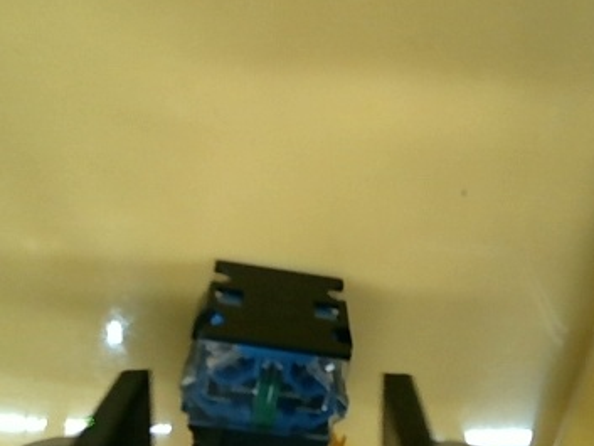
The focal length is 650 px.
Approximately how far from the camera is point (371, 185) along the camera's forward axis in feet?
0.497

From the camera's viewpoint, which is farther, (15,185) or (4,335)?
(4,335)

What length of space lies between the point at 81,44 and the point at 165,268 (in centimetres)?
5.8

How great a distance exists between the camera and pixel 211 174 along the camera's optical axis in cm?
15.0

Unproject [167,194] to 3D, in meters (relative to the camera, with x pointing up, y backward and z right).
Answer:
(0.007, -0.153, -0.030)

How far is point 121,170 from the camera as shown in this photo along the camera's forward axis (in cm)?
15.0

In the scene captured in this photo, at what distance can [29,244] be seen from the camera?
0.161 metres

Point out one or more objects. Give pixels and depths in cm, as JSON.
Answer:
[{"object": "yellow button", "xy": [265, 413], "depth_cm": 15.1}]

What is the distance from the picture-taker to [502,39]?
0.435 ft

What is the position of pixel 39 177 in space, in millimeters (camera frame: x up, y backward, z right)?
(11, -151, -59)

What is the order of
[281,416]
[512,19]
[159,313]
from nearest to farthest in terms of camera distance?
1. [512,19]
2. [281,416]
3. [159,313]

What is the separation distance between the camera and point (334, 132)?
0.474ft

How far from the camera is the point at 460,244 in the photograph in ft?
0.524

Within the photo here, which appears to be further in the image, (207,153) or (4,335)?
(4,335)

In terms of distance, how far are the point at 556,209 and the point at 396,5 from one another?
0.064 meters

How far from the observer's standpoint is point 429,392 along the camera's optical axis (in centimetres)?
18.6

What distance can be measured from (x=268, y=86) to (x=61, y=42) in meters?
0.044

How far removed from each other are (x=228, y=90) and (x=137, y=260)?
0.167 ft
